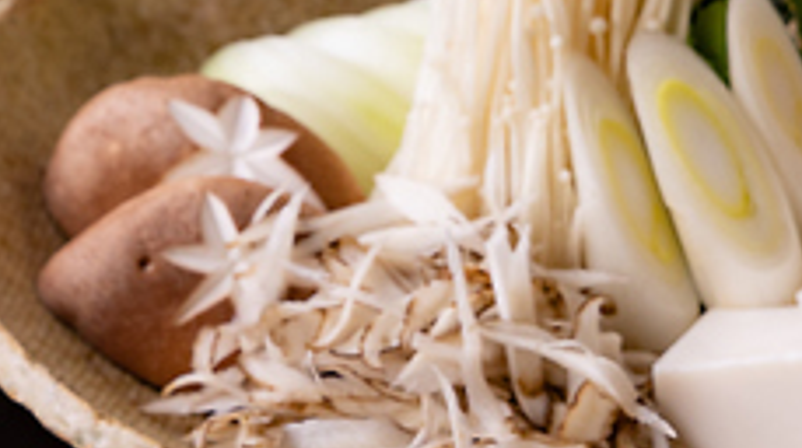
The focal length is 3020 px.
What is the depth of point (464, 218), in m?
0.587
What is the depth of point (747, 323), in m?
0.564
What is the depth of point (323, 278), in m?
0.580
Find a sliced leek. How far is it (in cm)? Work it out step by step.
Position in the image: (625, 211)
Opposite edges: (576, 54), (667, 348)
Apparent size = √((667 − 576)² + (348 − 54)²) = 308 px
Actual size ≈ 5.9 cm
Distance = focal length × actual size / apparent size = 3020 × 5.9 / 308 = 57.9 cm
